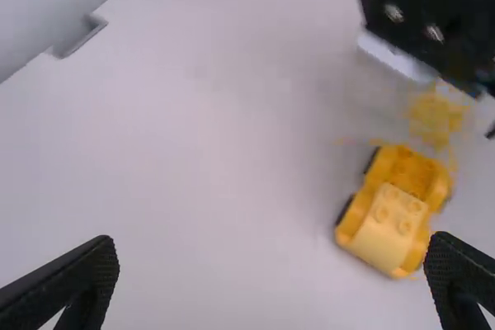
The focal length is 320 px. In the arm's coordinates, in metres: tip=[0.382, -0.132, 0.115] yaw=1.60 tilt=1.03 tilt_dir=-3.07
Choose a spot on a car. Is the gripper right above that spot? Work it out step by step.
Car: pixel (388, 219)
Spot straight below the gripper: (287, 302)
Gap right in the image ≈ 0.067 m
Gap up in the image ≈ 0.043 m
Image right, in the arm's axes = (cos(yaw), sin(yaw)) = (cos(1.60), sin(1.60)) = (-0.029, 1.000)
Image up, in the arm's axes = (-sin(yaw), cos(yaw)) = (-1.000, -0.029)
Move = gap right × image right + gap up × image up = 0.067 × (-0.029, 1.000) + 0.043 × (-1.000, -0.029) = (-0.045, 0.066) m
Target = tip + move = (0.382, -0.132) + (-0.045, 0.066) = (0.337, -0.066) m
Distance to move = √((-0.045)² + 0.066²) = 0.080 m
Lined up (within 0.02 m)? 0.080 ≥ 0.02, so no
